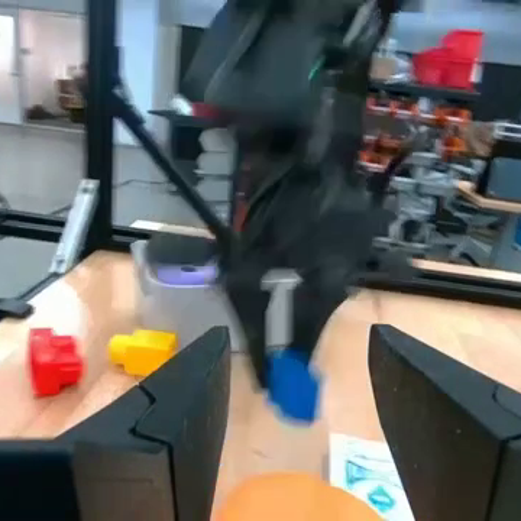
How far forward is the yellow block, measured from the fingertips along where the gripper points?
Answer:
27.2cm along the approach axis.
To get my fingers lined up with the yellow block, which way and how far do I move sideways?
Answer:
Looks like 11.1cm left.
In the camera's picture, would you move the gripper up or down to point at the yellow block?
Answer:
It has to go down to point at the yellow block.
